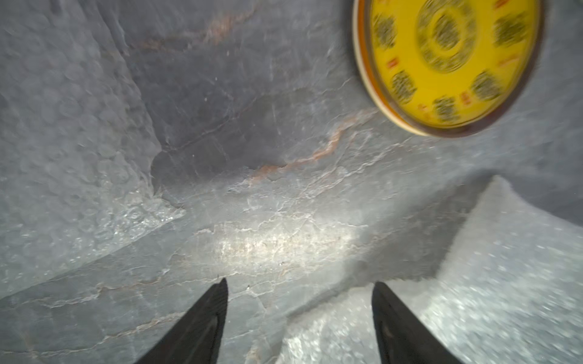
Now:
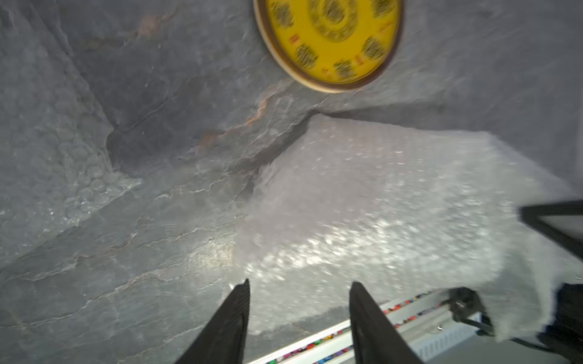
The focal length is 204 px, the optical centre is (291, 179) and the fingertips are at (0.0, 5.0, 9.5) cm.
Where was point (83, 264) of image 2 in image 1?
[106, 296]
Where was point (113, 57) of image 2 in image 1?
[172, 62]
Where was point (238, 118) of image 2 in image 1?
[304, 150]
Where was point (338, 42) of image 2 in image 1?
[444, 73]
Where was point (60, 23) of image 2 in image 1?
[119, 14]
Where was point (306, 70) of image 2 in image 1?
[401, 105]
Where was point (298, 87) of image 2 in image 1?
[380, 120]
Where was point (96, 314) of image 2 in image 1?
[112, 352]
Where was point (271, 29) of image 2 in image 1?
[368, 49]
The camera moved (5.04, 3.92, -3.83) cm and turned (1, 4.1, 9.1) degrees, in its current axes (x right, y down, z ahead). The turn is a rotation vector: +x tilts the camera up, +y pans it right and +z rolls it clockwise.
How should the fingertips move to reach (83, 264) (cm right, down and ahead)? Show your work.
Match in image 1: (106, 296)
Lens distortion: small
With the camera's turn undone = (106, 296) rotated by (-1, -4.1, -9.1) degrees = (99, 340)
Disparity in y = 340 − 264 = 76 px
Pixels from centre = 340 − 179 = 161 px
Depth = (focal length × move down − pixels from centre × move ahead) / disparity = (204 × 3.92 − 161 × (-3.83)) / 76 = (799.68 − (-616.63)) / 76 = 1416.31 / 76 = 18.6 cm
Right of the camera ≈ -19.0 cm
Down from the camera ≈ 7.3 cm
Offset = (right, down, depth) − fingertips = (-19.0, 7.3, 18.6) − (0.0, 5.0, 9.5) = (-19.0, 2.3, 9.1) cm
Would the fingertips close on that exact spot? no
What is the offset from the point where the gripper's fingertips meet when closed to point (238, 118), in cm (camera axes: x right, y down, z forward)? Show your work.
Match in image 1: (304, 150)
Lens distortion: small
With the camera's turn undone = (304, 150) rotated by (-1, -4.1, -9.1) degrees = (285, 153)
Disparity in x = 285 − 238 = 47 px
Pixels from centre = 285 − 291 = -6 px
Depth = (focal length × move right − pixels from centre × move ahead) / disparity = (204 × 5.04 − (-6) × (-3.83)) / 47 = (1028.16 − 22.98) / 47 = 1005.18 / 47 = 21.4 cm
Right of the camera ≈ -5.6 cm
Down from the camera ≈ -6.0 cm
Offset = (right, down, depth) − fingertips = (-5.6, -6.0, 21.4) − (0.0, 5.0, 9.5) = (-5.6, -11.0, 11.9) cm
Would the fingertips close on that exact spot? no
